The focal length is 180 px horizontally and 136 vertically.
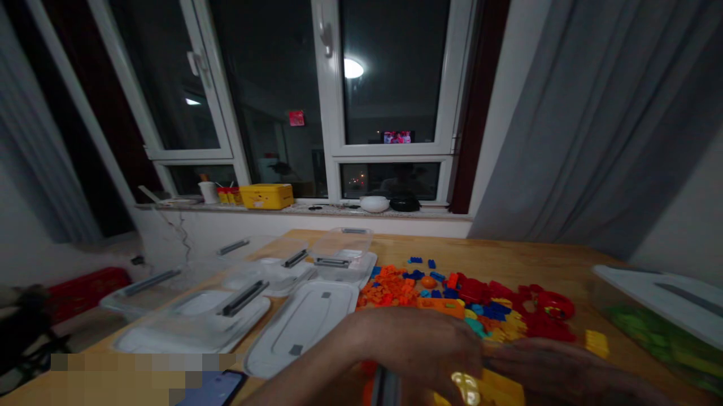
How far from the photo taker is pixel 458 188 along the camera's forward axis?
77.0cm

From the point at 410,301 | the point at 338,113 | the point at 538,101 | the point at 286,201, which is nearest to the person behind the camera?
the point at 410,301

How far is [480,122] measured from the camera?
678 mm

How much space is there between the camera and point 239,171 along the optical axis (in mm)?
1047

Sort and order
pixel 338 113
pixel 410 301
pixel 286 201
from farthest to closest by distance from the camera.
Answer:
pixel 286 201, pixel 338 113, pixel 410 301

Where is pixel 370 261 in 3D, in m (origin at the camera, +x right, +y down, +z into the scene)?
(0.014, 0.269, 0.636)

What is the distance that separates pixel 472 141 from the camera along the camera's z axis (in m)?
0.705

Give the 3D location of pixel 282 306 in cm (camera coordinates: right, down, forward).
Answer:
(-19.7, 32.0, 42.4)

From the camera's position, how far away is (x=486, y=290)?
0.467 metres

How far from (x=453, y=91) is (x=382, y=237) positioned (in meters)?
0.885

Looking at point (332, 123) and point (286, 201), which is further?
point (286, 201)

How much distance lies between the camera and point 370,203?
85.1cm

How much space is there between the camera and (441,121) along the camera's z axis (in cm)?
80.5

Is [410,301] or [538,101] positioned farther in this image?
[538,101]

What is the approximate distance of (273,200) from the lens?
35.93 inches

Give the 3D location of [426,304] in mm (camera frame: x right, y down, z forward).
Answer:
(135, 302, 409)

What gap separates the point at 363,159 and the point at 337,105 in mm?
340

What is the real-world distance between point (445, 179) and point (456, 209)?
206 millimetres

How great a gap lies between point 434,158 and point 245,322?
0.978 meters

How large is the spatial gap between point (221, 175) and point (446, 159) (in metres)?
1.255

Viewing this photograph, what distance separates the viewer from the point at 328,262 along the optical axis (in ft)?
1.597

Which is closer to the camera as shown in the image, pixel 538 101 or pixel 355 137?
pixel 538 101

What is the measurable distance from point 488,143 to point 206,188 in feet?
4.684
